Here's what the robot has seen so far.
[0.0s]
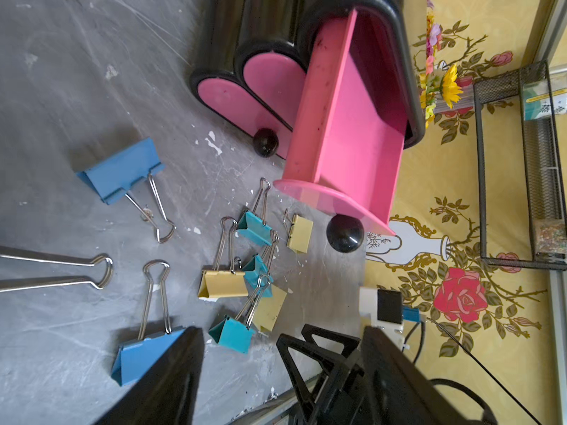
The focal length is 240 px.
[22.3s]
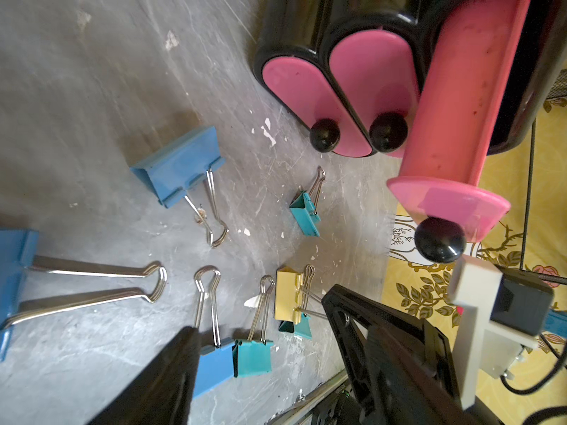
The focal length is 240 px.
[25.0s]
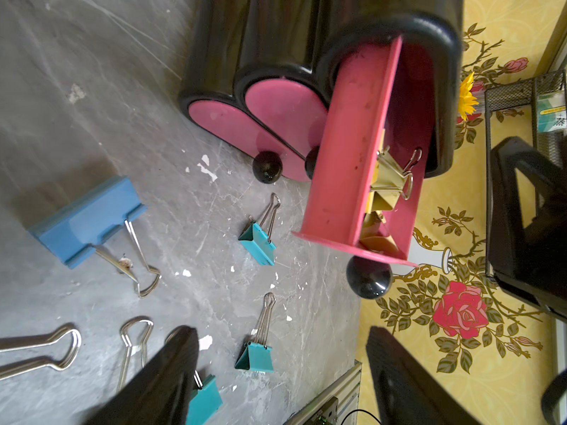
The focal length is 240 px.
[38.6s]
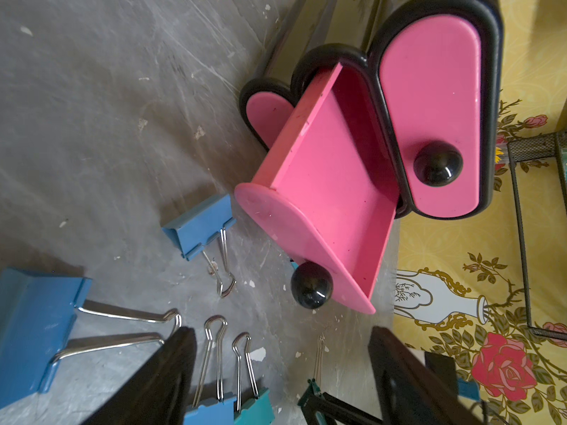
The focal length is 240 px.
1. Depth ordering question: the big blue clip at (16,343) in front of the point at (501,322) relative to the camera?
Yes.
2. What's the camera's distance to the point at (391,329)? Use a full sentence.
As far as I can tell, the point at (391,329) is 66.5 cm from the camera.
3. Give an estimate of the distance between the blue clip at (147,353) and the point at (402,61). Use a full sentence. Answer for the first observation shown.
The distance from the blue clip at (147,353) to the point at (402,61) is 27.2 cm.
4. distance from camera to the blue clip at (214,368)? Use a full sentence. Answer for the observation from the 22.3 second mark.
The scene depth at the blue clip at (214,368) is 17.6 cm.
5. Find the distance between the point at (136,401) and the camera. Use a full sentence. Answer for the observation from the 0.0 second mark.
The z-distance from the camera to the point at (136,401) is 6.3 cm.
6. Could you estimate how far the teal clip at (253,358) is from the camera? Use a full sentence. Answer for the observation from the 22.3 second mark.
The depth of the teal clip at (253,358) is 21.5 cm.
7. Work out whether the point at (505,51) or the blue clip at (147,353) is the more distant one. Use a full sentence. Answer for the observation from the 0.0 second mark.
Comparing the blue clip at (147,353) and the point at (505,51), the more distant object is the point at (505,51).
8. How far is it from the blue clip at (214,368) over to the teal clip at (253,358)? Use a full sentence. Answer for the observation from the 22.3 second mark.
The Euclidean distance from the blue clip at (214,368) to the teal clip at (253,358) measures 4.9 cm.
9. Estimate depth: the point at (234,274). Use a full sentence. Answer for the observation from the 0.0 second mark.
The distance between the lens and the point at (234,274) is 26.5 cm.
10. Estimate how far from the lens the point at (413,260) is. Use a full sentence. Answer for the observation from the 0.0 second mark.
Along the camera's viewing axis, the point at (413,260) is 70.1 cm out.
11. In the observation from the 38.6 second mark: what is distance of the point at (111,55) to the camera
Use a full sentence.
The camera is separated from the point at (111,55) by 14.0 cm.
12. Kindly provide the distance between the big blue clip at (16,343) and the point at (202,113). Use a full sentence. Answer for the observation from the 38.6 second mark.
The big blue clip at (16,343) and the point at (202,113) sit about 16.4 cm from each other.
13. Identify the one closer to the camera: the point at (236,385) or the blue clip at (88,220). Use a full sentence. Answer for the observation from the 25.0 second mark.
Out of the point at (236,385) and the blue clip at (88,220), closest to the camera is the blue clip at (88,220).
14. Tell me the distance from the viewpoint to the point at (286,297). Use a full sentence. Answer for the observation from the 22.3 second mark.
The camera's distance to the point at (286,297) comes out to 25.7 cm.
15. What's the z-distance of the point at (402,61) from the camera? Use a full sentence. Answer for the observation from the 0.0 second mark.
The scene depth at the point at (402,61) is 16.1 cm.
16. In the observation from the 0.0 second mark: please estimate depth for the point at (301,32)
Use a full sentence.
The distance between the lens and the point at (301,32) is 15.1 cm.
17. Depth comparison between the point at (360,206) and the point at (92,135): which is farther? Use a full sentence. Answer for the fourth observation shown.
Of the pair the point at (360,206) and the point at (92,135), the one farther out is the point at (360,206).
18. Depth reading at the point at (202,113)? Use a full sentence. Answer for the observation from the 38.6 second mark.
The point at (202,113) appears at a camera distance of 19.1 cm.
